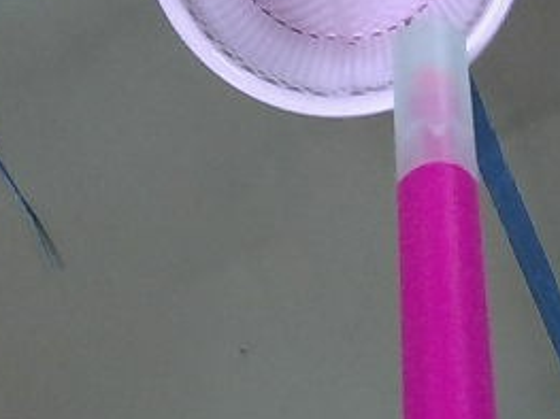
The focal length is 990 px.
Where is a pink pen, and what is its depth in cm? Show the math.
Pixel: (446, 320)
Edge pixels: (404, 353), (489, 347)
Size in the image = sqrt((489 - 404)^2 + (353 - 347)^2) = 85 px
True size: about 1.4 cm
Depth = focal length * true size / size in the image = 990 * 1.4 / 85 = 16.3 cm
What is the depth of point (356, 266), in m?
0.353
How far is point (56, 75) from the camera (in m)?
0.332
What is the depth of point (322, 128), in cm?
33.9
